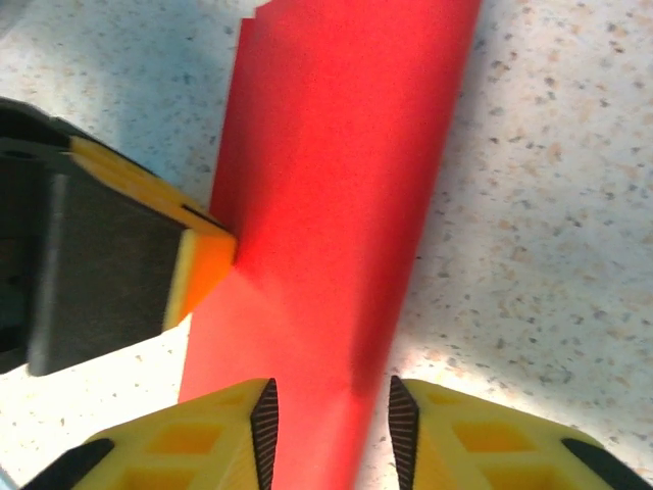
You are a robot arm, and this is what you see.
> Estimate the real-world distance between the spot at pixel (161, 98) and the spot at pixel (537, 310). Use m. No need to be exact. Leave out the unit.
0.17
> Which sits further from the lens, the spot at pixel (161, 98) or the spot at pixel (396, 159)?
spot at pixel (161, 98)
> Which has the larger distance to the camera, the spot at pixel (217, 46) or the spot at pixel (537, 310)?
spot at pixel (217, 46)
> Where along the depth axis is the spot at pixel (396, 31), counting from the camera? Use m. No need to be exact. Leave out the unit.
0.12
> Compute the depth of the spot at pixel (268, 409) in camera coordinates. Use m. No need to be exact. Leave out the unit.
0.08
